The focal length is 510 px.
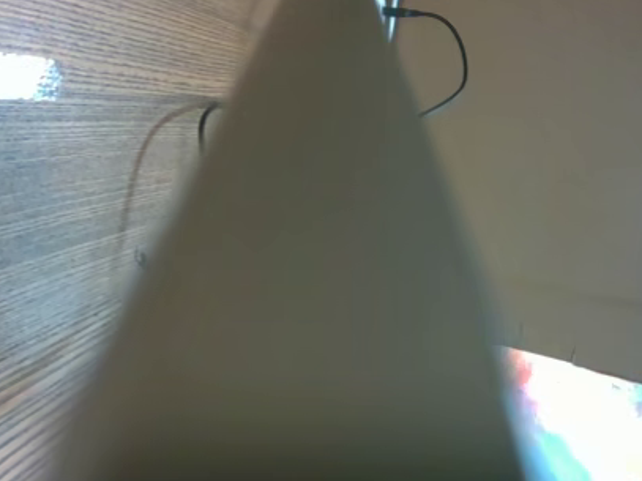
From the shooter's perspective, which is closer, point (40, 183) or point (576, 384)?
point (40, 183)

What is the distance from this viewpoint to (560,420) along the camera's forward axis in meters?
2.257

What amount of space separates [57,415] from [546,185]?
77.7 cm

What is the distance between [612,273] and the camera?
2.785 feet

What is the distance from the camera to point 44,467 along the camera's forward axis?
28.4cm

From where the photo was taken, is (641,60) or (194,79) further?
(641,60)

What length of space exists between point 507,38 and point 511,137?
0.498 ft

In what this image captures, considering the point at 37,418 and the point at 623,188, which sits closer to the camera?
the point at 37,418

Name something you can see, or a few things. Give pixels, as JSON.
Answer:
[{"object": "phone", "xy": [324, 314]}]

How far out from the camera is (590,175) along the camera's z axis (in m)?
0.811

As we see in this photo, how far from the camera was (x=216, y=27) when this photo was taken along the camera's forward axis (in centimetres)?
34.7

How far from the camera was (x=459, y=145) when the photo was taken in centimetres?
84.9

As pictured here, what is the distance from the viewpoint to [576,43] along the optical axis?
2.527ft

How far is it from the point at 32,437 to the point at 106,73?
0.638 ft

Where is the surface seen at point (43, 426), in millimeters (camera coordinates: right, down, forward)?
(-150, 101, 274)

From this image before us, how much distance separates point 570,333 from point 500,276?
16.2cm

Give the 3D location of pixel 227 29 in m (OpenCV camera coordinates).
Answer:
(-0.065, -0.148, 0.361)

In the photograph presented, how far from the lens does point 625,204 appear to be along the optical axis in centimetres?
81.0
